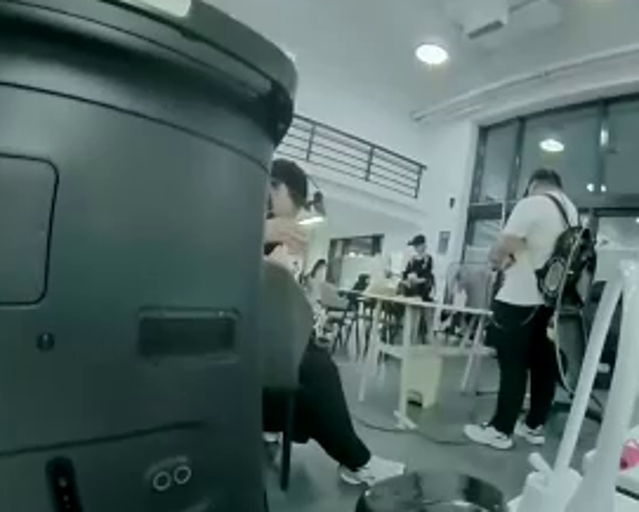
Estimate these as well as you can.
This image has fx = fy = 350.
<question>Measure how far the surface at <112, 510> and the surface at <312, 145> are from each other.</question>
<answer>approx. 5.983 meters</answer>
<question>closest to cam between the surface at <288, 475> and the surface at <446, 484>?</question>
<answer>the surface at <446, 484></answer>
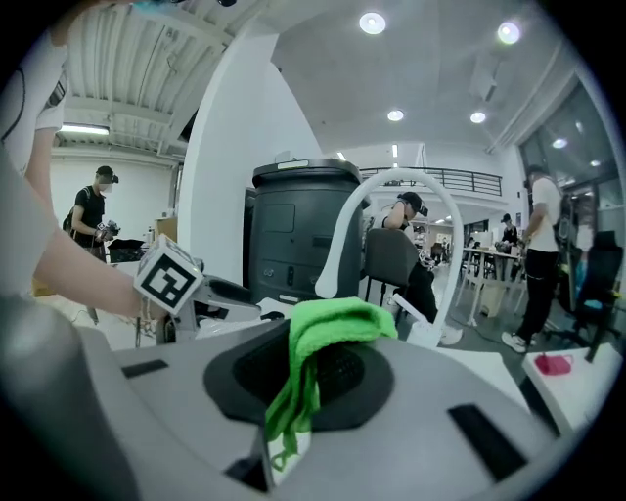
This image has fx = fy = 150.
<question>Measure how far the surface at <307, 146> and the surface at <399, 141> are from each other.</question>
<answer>approx. 4.339 meters</answer>
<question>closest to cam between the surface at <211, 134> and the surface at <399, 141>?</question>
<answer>the surface at <211, 134></answer>
